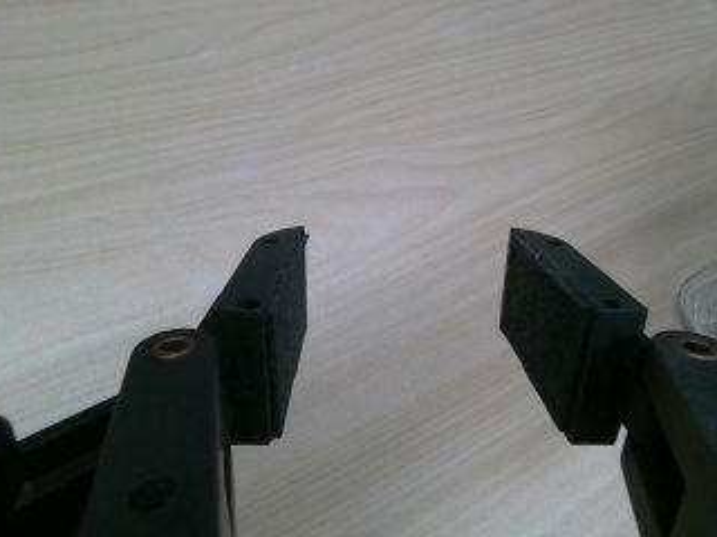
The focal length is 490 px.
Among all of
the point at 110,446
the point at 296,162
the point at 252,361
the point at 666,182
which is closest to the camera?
the point at 110,446

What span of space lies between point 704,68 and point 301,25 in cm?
28.0

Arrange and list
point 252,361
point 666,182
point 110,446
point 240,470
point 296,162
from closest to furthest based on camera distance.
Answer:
point 110,446
point 252,361
point 240,470
point 296,162
point 666,182

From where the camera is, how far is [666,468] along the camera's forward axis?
6.7cm

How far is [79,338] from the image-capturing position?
162 millimetres

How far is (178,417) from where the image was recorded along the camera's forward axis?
0.202ft

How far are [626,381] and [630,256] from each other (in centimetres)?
17.4

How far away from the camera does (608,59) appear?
1.013 feet

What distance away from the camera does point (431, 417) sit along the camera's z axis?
171 millimetres

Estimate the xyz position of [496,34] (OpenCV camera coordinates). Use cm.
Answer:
(8.5, -14.4, 29.6)

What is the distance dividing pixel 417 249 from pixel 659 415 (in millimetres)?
143

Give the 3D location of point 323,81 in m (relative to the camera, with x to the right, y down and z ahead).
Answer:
(-0.017, -0.094, 0.245)

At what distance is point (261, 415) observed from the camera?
8.4 cm

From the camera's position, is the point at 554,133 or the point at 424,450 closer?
the point at 424,450

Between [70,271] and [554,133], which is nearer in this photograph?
[70,271]

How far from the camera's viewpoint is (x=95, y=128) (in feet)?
0.671

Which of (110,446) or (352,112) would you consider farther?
(352,112)

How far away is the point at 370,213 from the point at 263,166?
1.99 inches

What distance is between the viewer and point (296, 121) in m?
0.228

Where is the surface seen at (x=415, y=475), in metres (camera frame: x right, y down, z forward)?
(0.019, 0.069, 0.161)

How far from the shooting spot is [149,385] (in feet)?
0.220

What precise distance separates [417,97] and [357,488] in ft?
0.623

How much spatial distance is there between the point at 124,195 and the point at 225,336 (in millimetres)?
137
